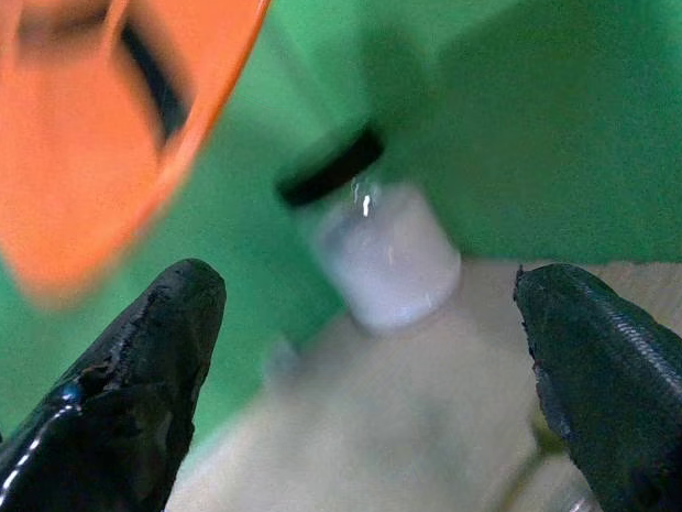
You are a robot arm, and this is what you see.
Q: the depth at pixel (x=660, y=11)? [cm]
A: 18.2
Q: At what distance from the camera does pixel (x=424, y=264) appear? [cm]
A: 36.4
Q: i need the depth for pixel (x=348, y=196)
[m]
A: 0.339
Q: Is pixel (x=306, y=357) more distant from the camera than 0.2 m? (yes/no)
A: yes
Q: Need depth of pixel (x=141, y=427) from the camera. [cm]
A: 6.4
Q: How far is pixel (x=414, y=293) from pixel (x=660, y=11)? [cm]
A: 23.3
